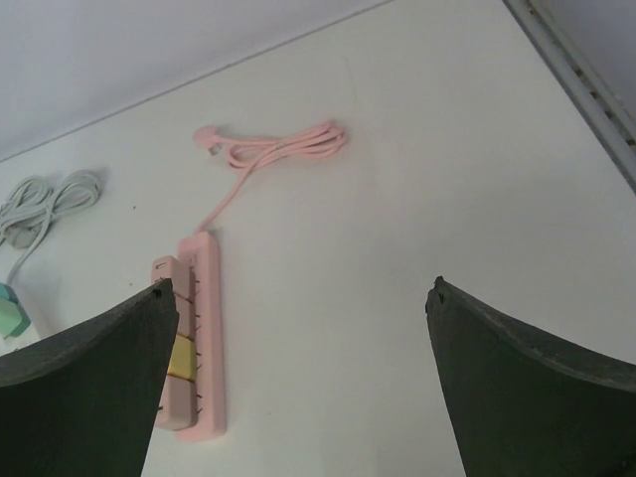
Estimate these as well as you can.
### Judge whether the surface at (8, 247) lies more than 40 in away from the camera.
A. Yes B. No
B

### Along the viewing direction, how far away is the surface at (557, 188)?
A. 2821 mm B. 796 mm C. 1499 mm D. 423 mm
D

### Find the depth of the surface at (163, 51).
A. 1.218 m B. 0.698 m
B

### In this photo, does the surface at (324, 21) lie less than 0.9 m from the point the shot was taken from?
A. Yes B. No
A

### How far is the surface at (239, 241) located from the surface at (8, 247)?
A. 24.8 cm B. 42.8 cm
B

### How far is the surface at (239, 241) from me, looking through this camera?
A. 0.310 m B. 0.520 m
B

